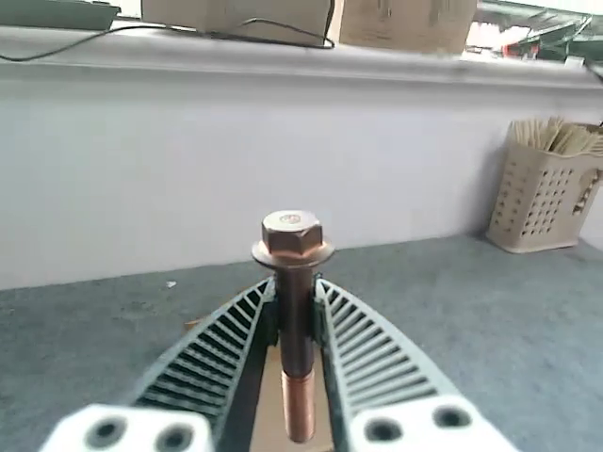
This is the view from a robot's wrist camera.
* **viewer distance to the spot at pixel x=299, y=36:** 45 centimetres
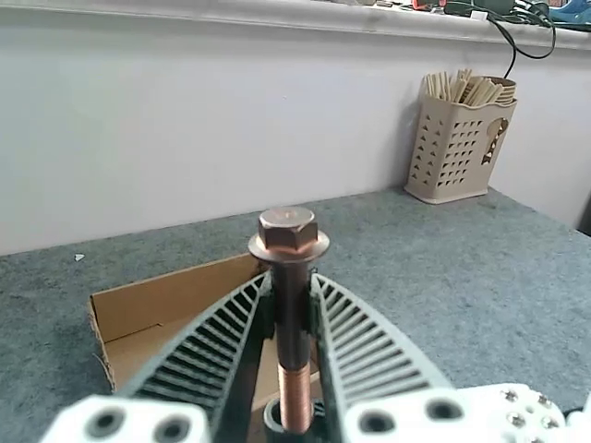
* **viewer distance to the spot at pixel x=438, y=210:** 65 centimetres
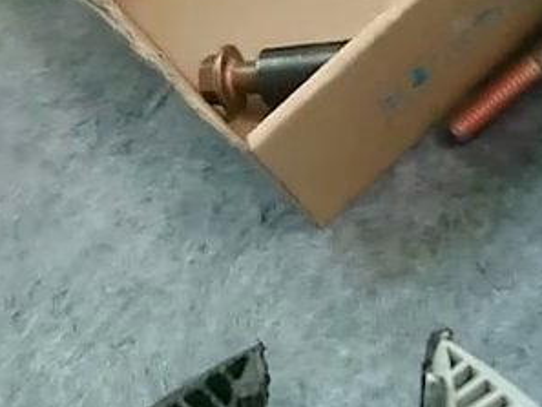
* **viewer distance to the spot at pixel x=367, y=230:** 23 centimetres
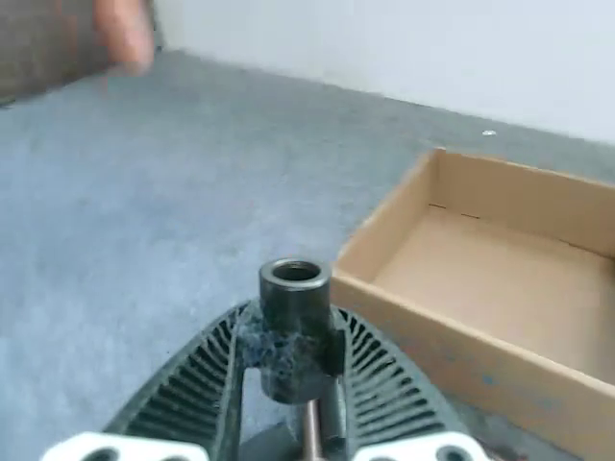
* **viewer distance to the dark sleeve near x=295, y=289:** 10 centimetres
